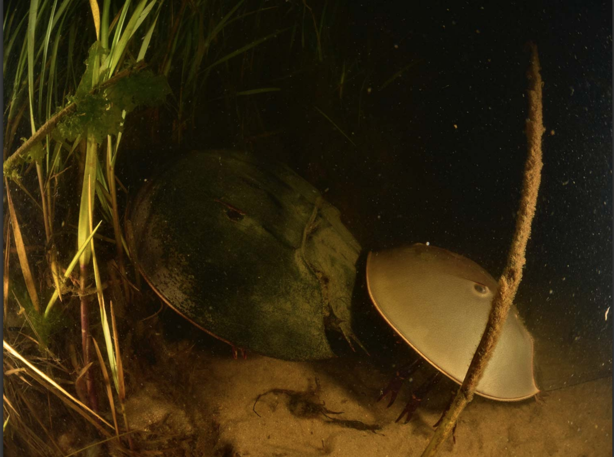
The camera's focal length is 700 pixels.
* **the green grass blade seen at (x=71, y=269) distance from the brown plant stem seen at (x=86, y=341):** 6.7 cm
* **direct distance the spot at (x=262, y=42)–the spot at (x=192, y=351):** 25.5 cm
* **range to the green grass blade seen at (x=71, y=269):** 62.2 cm
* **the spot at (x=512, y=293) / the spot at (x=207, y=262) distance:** 24.4 cm
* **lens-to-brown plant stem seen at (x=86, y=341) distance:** 62.8 cm
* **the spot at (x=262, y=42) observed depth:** 53.9 cm
